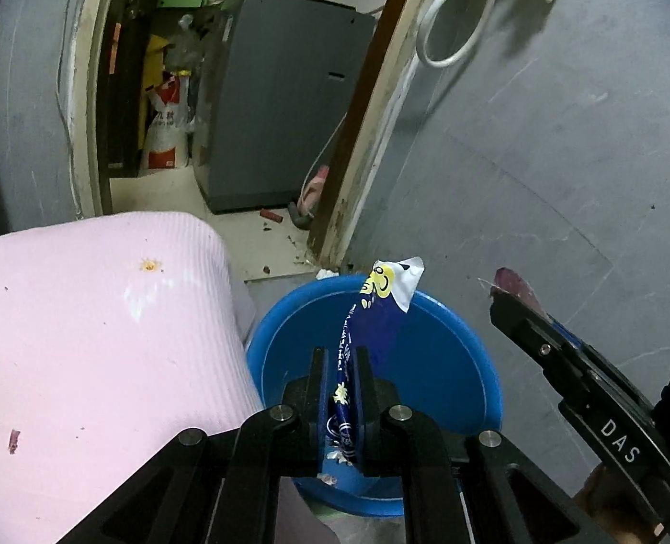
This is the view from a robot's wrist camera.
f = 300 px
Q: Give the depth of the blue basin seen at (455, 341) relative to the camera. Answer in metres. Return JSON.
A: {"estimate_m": 0.332}
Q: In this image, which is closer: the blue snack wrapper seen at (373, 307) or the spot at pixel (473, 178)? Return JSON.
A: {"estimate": "blue snack wrapper seen at (373, 307)"}
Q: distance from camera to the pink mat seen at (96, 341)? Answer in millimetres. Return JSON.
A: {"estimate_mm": 119}
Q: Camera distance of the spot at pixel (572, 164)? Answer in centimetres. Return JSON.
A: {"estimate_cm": 39.7}
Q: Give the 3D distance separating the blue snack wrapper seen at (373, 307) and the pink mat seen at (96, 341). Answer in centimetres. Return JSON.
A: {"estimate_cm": 15.7}
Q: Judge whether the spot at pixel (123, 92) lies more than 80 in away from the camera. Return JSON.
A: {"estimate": false}
